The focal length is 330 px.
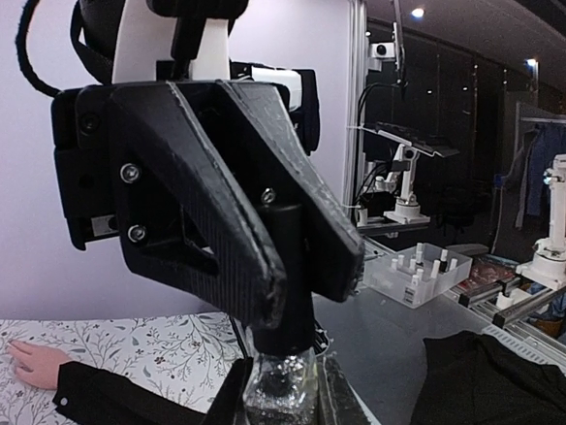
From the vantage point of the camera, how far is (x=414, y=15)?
3.078 m

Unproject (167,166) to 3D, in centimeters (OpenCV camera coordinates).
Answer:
(-3.1, -1.2, 8.3)

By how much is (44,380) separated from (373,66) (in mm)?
888

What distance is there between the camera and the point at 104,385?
352 millimetres

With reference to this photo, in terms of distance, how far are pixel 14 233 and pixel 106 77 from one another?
621mm

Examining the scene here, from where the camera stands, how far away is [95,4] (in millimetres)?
133

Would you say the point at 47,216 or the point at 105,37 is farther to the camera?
the point at 47,216

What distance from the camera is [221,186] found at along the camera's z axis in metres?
0.074

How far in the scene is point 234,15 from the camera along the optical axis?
107mm

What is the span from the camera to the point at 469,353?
1.531 feet

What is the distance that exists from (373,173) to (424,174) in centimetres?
313.1

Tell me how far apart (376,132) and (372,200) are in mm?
661

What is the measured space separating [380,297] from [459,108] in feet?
12.225

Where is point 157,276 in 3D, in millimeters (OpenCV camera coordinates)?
(-42, 21, 104)

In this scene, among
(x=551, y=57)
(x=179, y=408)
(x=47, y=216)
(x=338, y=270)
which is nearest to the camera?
(x=338, y=270)

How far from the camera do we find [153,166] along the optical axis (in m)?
0.087

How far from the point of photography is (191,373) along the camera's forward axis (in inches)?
18.58

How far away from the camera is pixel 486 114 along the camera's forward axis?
3690mm

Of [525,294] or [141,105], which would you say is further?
[525,294]

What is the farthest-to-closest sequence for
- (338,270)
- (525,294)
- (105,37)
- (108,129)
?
(525,294) → (105,37) → (108,129) → (338,270)

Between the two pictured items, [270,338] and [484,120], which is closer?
[270,338]

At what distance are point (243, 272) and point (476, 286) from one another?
2.948ft

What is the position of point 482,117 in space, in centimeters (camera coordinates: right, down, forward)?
(262.6, -123.2, 368.4)
